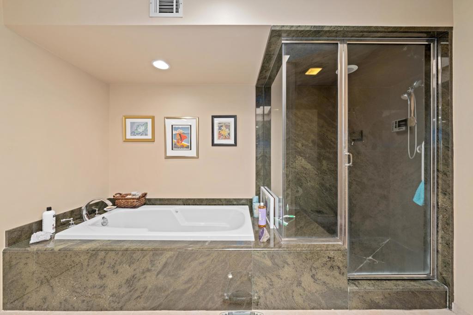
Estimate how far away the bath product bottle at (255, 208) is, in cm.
198.0
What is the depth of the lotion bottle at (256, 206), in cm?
198.0
